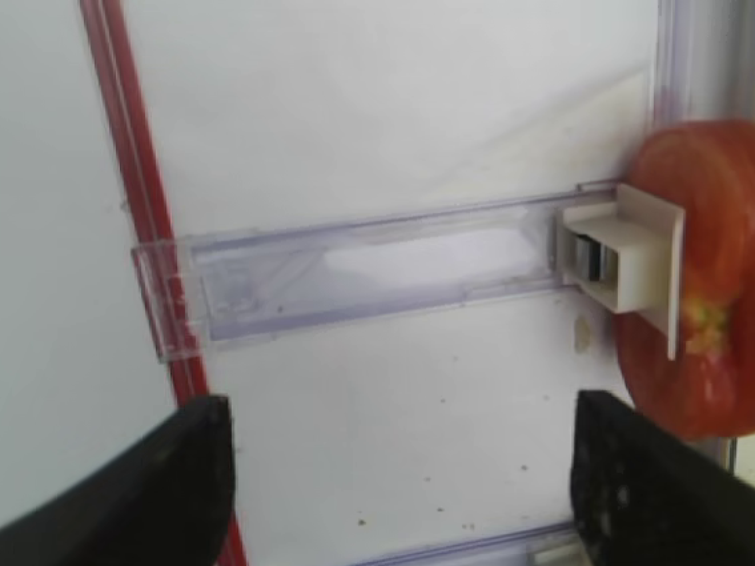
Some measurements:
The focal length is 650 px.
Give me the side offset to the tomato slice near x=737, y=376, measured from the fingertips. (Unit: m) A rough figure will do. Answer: Right: 0.09 m
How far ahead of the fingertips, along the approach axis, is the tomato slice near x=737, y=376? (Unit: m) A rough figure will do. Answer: 0.05 m
